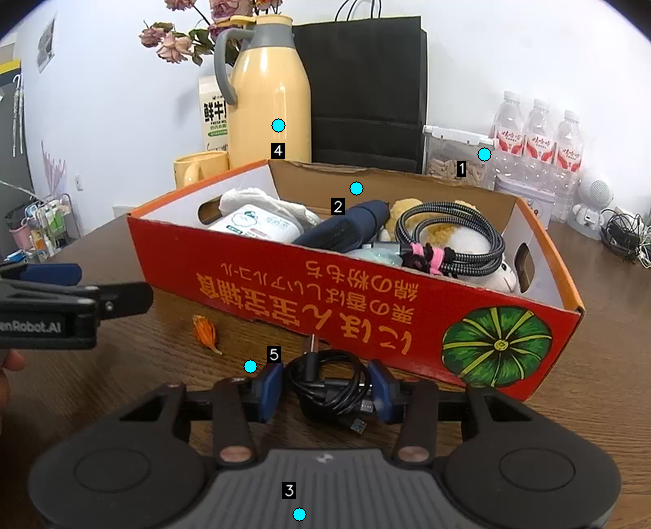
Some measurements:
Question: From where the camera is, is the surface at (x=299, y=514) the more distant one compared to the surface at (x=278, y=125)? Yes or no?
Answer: No

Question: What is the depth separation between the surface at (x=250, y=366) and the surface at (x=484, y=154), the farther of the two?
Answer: Roughly 20.7 centimetres.

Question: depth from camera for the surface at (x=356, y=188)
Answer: Approximately 35.6 centimetres.

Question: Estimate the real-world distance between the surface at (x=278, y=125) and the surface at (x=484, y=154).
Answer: I get 31.8 centimetres.

